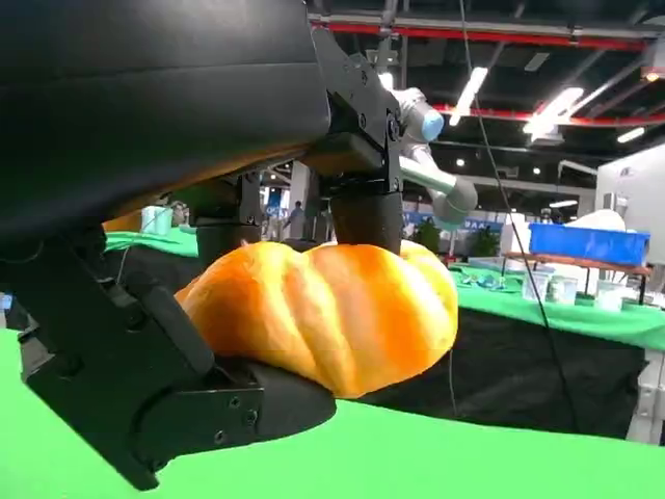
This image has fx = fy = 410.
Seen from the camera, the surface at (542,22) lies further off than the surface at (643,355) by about 245.0 centimetres.
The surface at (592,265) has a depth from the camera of 84.6 centimetres.
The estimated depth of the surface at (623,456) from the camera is 35.9 centimetres.
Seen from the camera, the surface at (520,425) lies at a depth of 78.4 centimetres.
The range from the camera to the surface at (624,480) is 32.0 centimetres.
